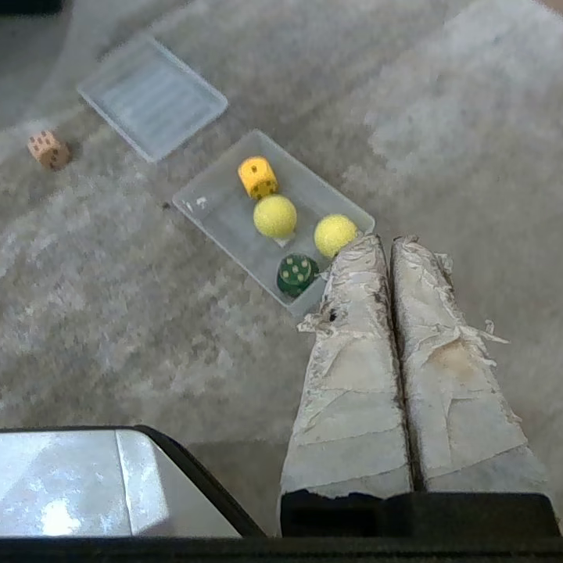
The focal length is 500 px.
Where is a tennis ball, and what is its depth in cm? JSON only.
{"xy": [328, 231], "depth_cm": 74.1}
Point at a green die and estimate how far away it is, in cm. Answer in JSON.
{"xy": [297, 267], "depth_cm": 72.6}
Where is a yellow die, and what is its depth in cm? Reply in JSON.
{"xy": [256, 173], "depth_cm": 80.0}
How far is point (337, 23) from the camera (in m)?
1.00
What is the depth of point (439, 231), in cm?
79.0
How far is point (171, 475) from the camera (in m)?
0.44
